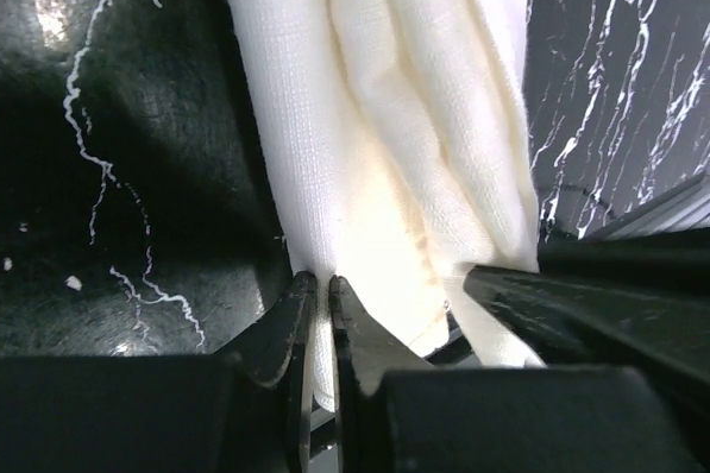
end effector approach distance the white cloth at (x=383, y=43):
3.5 cm
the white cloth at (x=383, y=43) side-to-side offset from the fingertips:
Right by 1.6 cm
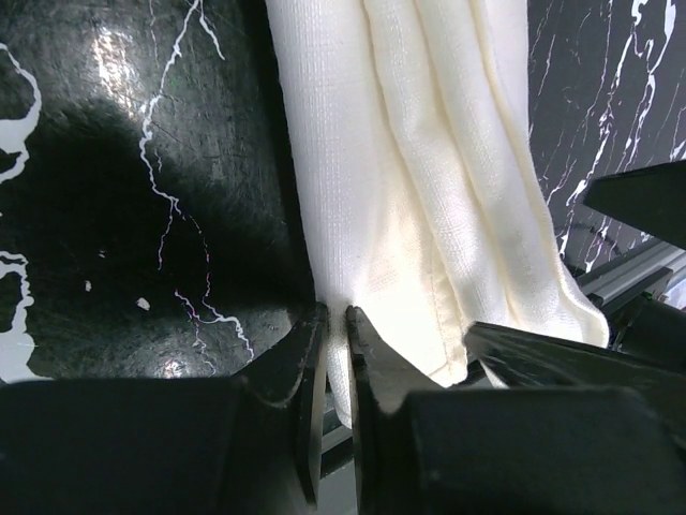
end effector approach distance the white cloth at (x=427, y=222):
2.5 cm
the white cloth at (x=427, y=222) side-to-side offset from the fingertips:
Right by 3.1 cm
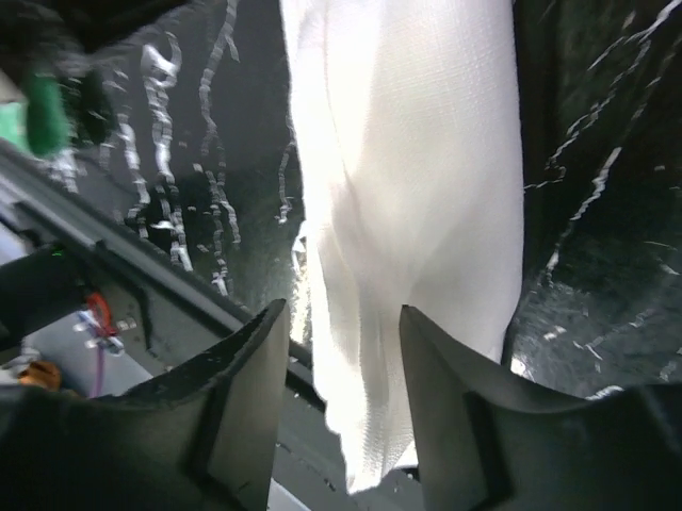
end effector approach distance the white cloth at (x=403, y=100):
3.9 cm
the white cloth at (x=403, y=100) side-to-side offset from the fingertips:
Right by 2.0 cm
